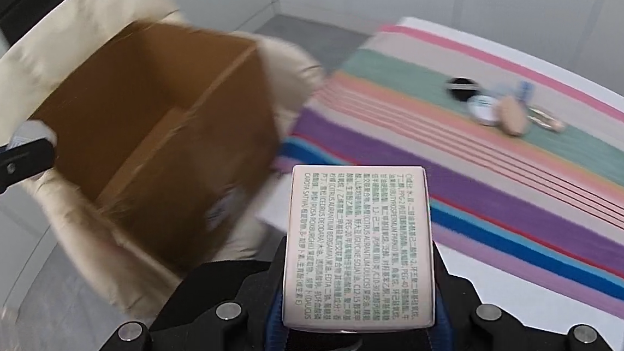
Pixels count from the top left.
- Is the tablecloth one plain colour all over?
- No, it has stripes in many colours.
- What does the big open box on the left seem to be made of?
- It seems to be made of brown cardboard.
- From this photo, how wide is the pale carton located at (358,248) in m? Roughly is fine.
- 0.04 m.
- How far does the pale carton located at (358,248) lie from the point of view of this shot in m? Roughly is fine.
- 0.09 m.
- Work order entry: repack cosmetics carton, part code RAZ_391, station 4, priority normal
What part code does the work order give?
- RAZ_391
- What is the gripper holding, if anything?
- A pale box with printed text
